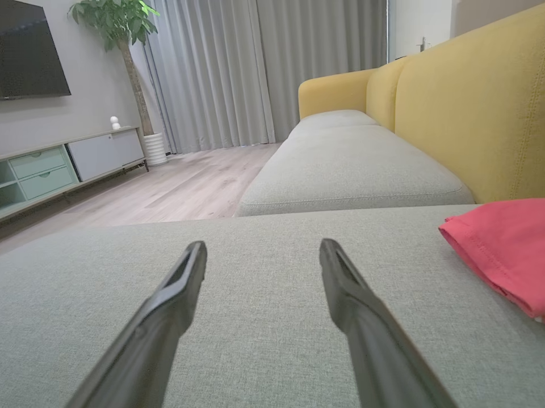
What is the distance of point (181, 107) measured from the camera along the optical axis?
154.99 inches

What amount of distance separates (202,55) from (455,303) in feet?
13.43

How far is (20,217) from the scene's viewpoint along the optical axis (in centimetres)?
208.7

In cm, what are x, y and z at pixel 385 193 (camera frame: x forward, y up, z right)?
(63.3, 2.2, 24.8)

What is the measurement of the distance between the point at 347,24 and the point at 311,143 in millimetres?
2853

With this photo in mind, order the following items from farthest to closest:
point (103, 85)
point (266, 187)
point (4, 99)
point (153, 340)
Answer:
1. point (103, 85)
2. point (4, 99)
3. point (266, 187)
4. point (153, 340)

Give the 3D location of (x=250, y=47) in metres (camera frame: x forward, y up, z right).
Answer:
(3.526, 1.905, -0.272)

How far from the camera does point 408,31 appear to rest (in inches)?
93.33

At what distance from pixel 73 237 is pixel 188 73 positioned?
3.77 m

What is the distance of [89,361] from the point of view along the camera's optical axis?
0.23 m

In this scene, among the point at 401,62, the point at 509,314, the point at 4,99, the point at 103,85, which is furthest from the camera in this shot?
the point at 103,85

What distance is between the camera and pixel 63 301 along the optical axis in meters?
0.31

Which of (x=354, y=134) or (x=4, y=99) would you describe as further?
(x=4, y=99)

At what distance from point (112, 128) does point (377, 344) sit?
351.7 cm

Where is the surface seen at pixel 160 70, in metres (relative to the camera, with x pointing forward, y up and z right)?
(3.814, 1.798, -1.506)

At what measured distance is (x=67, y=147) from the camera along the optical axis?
215.6 centimetres

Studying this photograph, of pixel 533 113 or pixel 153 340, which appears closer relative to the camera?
pixel 153 340

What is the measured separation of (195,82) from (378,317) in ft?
13.80

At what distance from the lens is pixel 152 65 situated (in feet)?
12.48

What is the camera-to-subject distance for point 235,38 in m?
3.52

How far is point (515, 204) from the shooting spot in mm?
279

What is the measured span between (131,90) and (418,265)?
155.88 inches

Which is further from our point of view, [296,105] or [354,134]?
[296,105]
